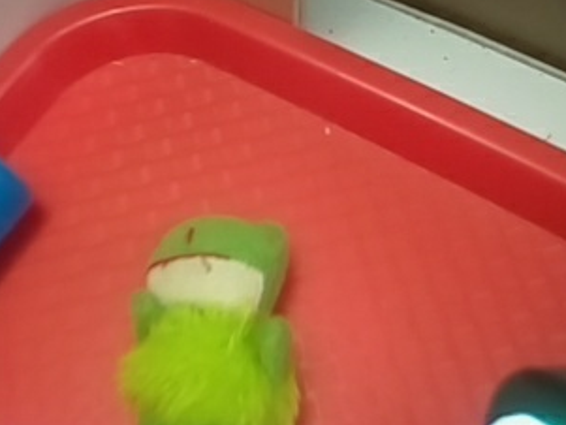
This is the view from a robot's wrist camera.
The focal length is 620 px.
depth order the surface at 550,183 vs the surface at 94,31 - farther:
The surface at 94,31.
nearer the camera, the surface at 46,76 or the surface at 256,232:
The surface at 256,232.
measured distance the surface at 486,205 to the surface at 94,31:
14.0 cm.
